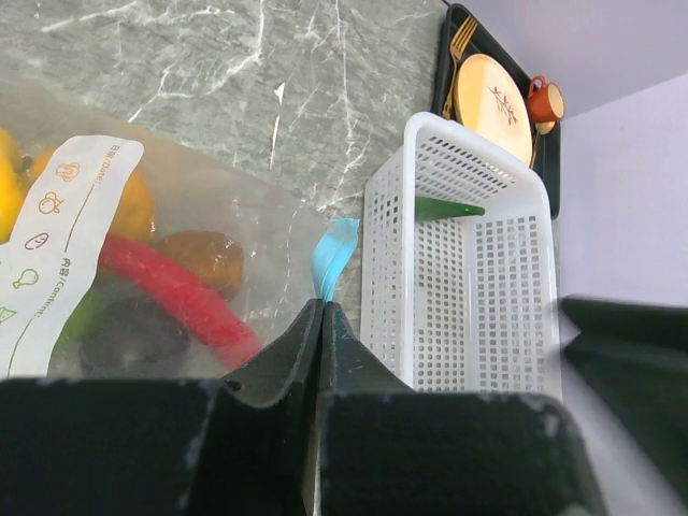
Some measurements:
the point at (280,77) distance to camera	427 millimetres
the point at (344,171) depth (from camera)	465 millimetres
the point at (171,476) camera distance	30 millimetres
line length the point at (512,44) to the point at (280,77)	485 millimetres
